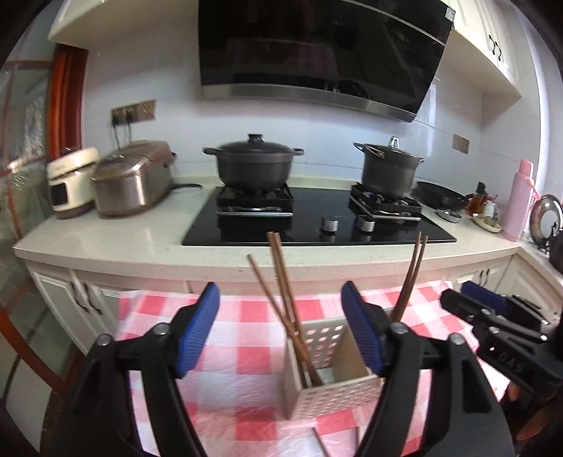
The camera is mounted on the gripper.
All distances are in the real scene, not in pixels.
The direct distance between the spot at 364,353 and the spot at 411,171 works out to 68.6 cm.
Of the spot at 192,255 and the spot at 438,221, the one farther from the camera is the spot at 438,221.
Comparing the spot at 364,353 with the spot at 269,116, the object at greater depth is the spot at 269,116.
